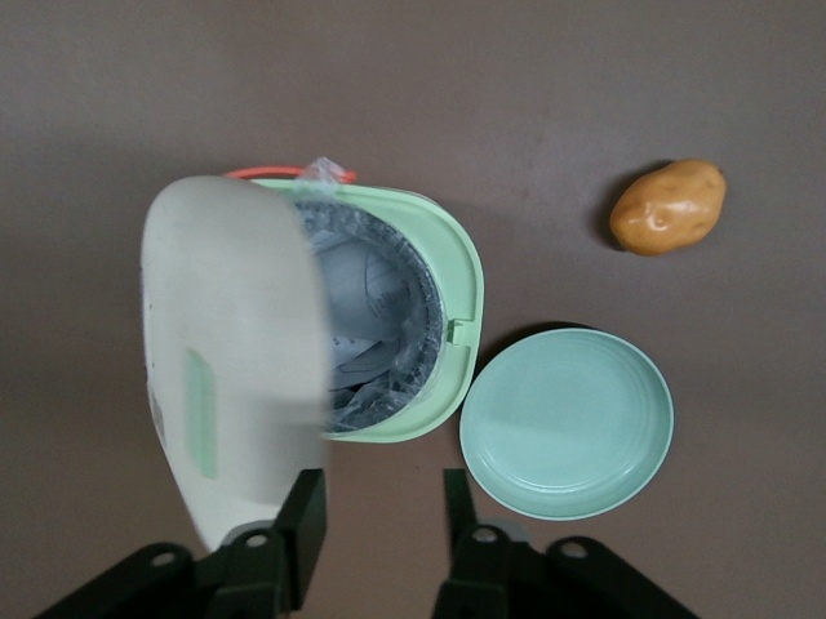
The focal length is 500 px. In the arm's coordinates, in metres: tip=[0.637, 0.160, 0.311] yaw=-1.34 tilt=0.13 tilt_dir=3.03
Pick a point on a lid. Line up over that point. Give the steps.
Lid: at (232, 374)
Where the gripper would land: (412, 344)
Gap right in the image: about -0.059 m
Gap up in the image: about 0.023 m (measured parallel to the ground, though from here the point appears below the landing spot)
Image right, in the arm's axes = (cos(yaw), sin(yaw)) = (cos(-1.34), sin(-1.34)) = (0.229, -0.973)
Image up, in the arm's axes = (-sin(yaw), cos(yaw)) = (0.973, 0.229)
Move = gap right * image right + gap up * image up = -0.059 * (0.229, -0.973) + 0.023 * (0.973, 0.229) = (0.009, 0.063) m
Goal = tip + move = (0.637, 0.160) + (0.009, 0.063) = (0.646, 0.223) m
Length of the move = sqrt(0.009^2 + 0.063^2) = 0.064 m
Already lined up (within 0.02 m)? 0.064 >= 0.02, so no
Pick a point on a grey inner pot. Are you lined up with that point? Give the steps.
Grey inner pot: at (374, 323)
Where the gripper would land: (412, 344)
Gap right in the image: about -0.022 m
Gap up in the image: about 0.011 m
Image right, in the arm's axes = (cos(yaw), sin(yaw)) = (cos(-1.34), sin(-1.34)) = (0.229, -0.973)
Image up, in the arm's axes = (-sin(yaw), cos(yaw)) = (0.973, 0.229)
Move = gap right * image right + gap up * image up = -0.022 * (0.229, -0.973) + 0.011 * (0.973, 0.229) = (0.006, 0.024) m
Goal = tip + move = (0.637, 0.160) + (0.006, 0.024) = (0.643, 0.184) m
Length of the move = sqrt(0.006^2 + 0.024^2) = 0.025 m
Lined up (within 0.02 m)? 0.025 >= 0.02, so no
